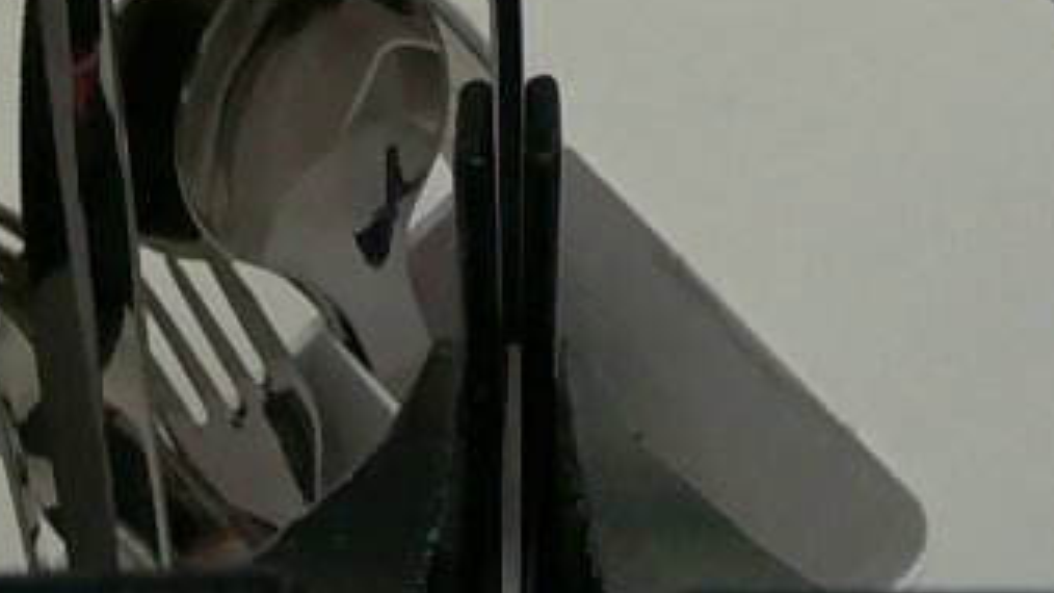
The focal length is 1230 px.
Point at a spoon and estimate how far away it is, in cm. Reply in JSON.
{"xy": [310, 123], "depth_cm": 15.7}
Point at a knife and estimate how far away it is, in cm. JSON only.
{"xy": [70, 179], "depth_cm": 12.9}
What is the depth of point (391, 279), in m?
0.190
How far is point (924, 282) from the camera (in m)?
0.389
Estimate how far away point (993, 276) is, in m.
0.399
